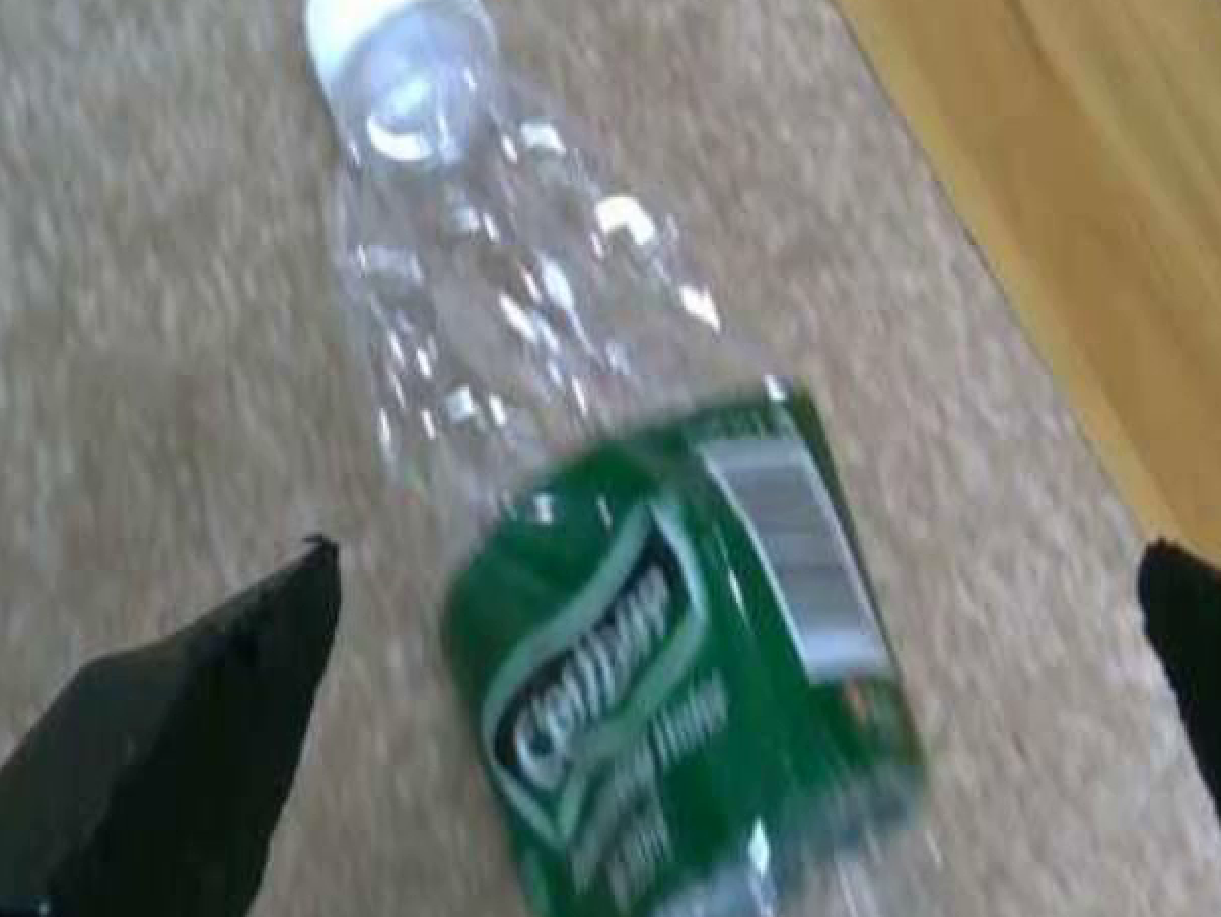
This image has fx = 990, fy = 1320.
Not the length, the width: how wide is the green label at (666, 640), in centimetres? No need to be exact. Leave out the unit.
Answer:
6
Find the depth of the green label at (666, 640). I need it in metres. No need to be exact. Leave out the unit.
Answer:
0.13
